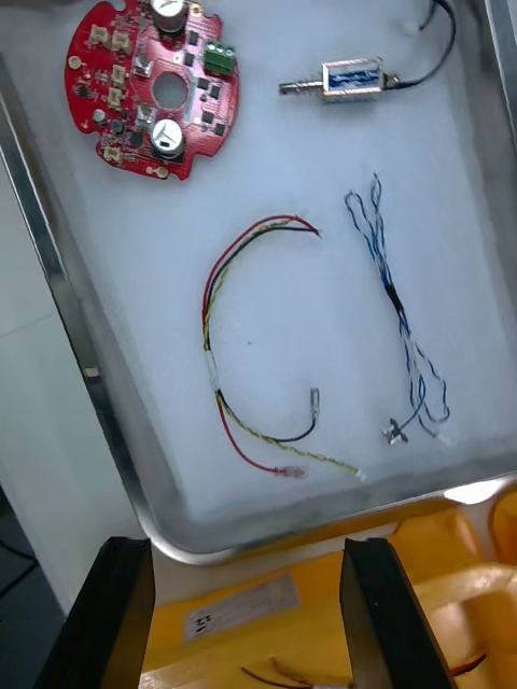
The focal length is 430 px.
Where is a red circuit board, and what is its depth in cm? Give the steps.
Pixel: (88, 72)
Edges: (65, 84), (238, 94)
Size in the image = sqrt((238 - 65)**2 + (94 - 84)**2) = 173 px
True size ~ 9.0 cm
Depth = focal length * true size / size in the image = 430 * 9.0 / 173 = 22.4 cm
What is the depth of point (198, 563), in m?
0.249
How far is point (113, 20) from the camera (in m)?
0.215
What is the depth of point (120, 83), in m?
0.217
